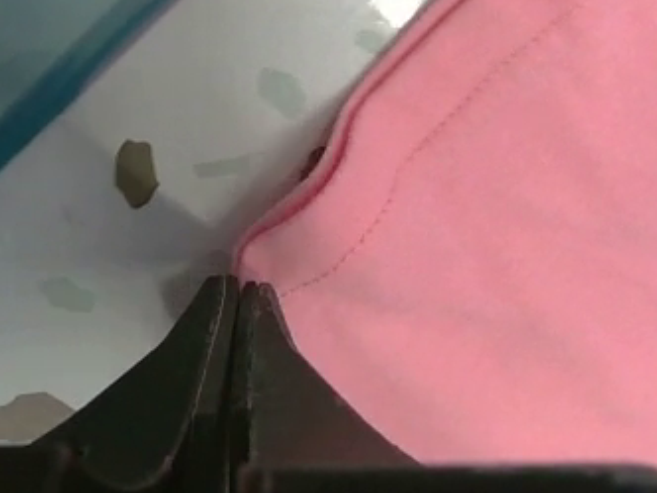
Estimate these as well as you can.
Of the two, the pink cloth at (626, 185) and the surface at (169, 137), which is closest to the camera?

The surface at (169, 137).

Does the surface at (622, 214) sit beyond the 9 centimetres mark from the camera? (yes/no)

Yes.

